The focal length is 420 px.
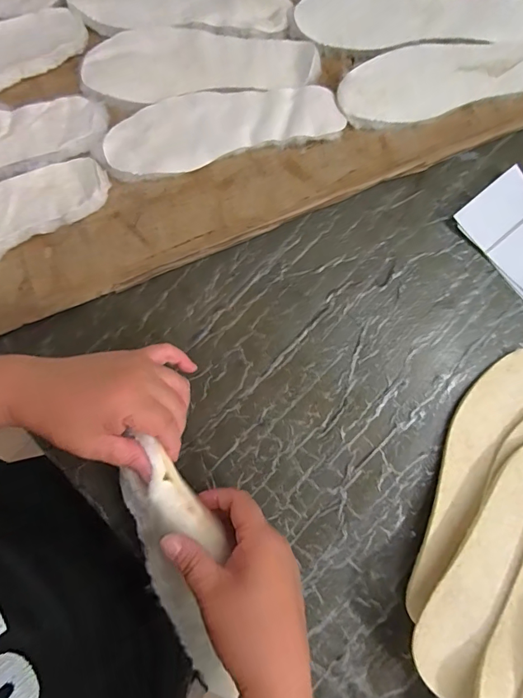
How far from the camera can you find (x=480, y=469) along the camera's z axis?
0.387 metres

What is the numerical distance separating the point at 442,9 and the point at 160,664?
811 millimetres

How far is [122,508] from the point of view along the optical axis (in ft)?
1.383

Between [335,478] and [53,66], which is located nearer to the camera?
[335,478]

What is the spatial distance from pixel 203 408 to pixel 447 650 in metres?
0.280

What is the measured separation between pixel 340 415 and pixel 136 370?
0.206 m

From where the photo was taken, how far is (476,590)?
1.126 ft

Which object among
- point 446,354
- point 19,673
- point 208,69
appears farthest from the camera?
point 208,69

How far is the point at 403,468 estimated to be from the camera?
406 mm

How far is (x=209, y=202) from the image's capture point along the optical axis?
45.8 centimetres

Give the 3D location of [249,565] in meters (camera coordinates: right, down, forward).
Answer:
(-0.007, 0.142, 0.291)

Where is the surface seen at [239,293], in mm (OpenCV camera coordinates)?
(-23, -63, 451)

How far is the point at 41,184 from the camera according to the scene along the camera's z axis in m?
0.457

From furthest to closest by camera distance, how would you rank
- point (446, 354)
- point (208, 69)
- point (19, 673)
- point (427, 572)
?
point (208, 69), point (446, 354), point (427, 572), point (19, 673)

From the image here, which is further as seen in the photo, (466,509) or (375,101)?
(375,101)

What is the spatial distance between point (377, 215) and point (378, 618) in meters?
0.392

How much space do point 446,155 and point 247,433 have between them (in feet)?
1.223

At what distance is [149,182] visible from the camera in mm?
462

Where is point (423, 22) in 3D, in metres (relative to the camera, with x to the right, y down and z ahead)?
(0.186, -0.378, 0.445)

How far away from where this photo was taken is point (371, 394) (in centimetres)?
42.0

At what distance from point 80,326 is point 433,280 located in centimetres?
38.2

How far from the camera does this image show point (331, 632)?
15.29 inches

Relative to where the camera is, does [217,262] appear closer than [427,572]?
No
